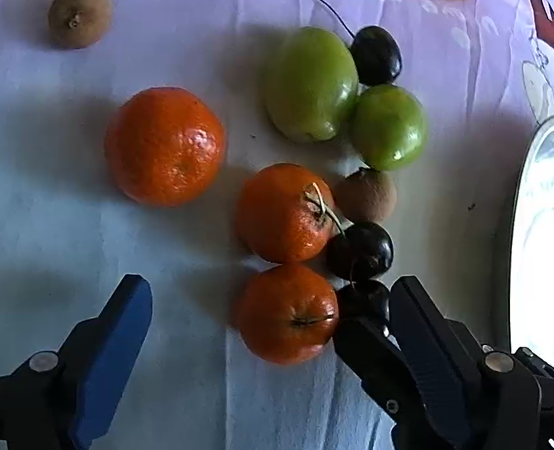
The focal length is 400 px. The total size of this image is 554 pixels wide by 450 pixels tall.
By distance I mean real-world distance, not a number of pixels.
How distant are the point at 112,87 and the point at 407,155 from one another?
0.122 metres

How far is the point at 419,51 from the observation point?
0.695 feet

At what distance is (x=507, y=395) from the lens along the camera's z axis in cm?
6.6

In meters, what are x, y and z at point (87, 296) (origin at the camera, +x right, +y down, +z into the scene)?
(-0.066, 0.026, 0.129)

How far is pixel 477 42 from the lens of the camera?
239 mm

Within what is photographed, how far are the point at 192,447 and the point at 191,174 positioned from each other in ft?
0.340

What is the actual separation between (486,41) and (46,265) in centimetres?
30.3

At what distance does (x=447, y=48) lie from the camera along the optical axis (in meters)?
0.223

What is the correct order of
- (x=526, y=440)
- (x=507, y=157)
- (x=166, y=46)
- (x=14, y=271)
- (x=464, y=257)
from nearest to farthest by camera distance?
1. (x=526, y=440)
2. (x=14, y=271)
3. (x=166, y=46)
4. (x=464, y=257)
5. (x=507, y=157)

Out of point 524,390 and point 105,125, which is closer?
point 524,390

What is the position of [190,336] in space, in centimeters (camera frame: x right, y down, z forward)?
(-3.1, 4.2, 14.3)

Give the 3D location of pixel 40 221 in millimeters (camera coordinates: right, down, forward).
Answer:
(-83, 1, 124)

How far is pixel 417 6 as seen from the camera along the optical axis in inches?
8.72

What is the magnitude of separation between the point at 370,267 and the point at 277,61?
92 millimetres

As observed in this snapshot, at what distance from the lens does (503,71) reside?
24.4 centimetres

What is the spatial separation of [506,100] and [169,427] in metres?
0.277

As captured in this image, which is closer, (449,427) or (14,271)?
(449,427)

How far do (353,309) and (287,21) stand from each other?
134mm

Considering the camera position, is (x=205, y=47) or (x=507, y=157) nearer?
(x=205, y=47)

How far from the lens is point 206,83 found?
0.155 m

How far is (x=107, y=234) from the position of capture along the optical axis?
0.134m

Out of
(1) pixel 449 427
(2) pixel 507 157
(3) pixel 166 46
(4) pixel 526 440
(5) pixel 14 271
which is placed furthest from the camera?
(2) pixel 507 157

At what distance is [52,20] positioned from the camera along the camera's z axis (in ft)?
0.387
